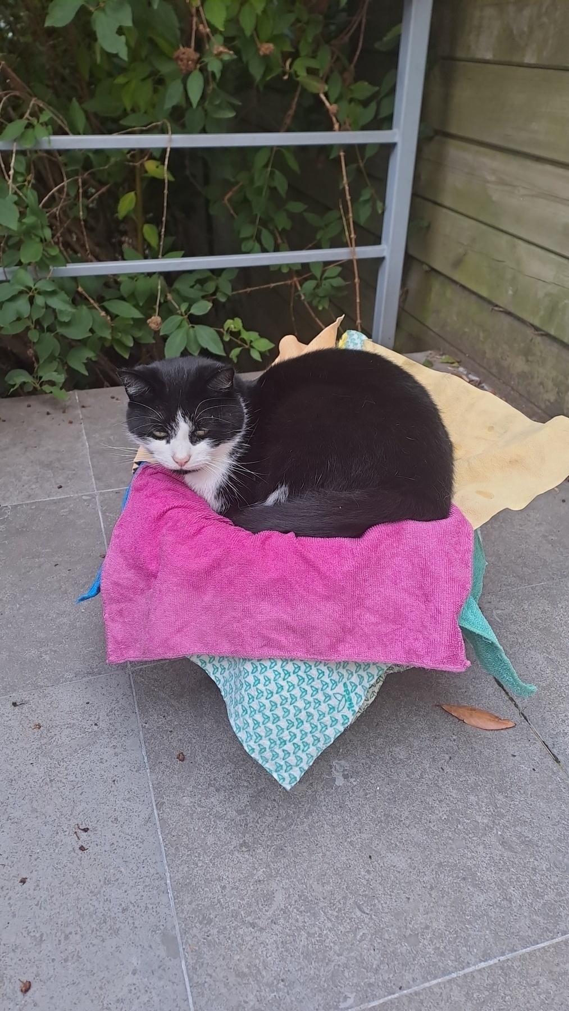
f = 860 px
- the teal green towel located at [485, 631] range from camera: 91.2 cm
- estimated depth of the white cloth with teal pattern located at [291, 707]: 88.2 cm
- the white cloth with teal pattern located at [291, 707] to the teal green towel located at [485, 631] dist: 22.0 cm
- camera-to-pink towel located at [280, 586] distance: 91.7 cm
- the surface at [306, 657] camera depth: 88.5 cm
